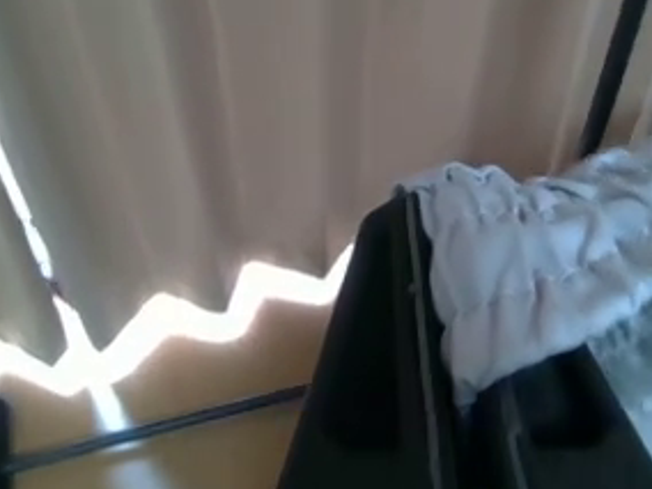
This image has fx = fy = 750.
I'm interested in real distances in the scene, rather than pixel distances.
The Euclidean distance from the point at (102, 207) to the point at (478, 3) measures 23.6 inches.
The Euclidean distance from the point at (19, 278) to the point at (164, 226) measures 8.6 inches.
The Euclidean distance from the point at (304, 76) to the point at (145, 382) measures 21.6 inches.
The point at (102, 207) has a depth from the camera of 43.0 inches.
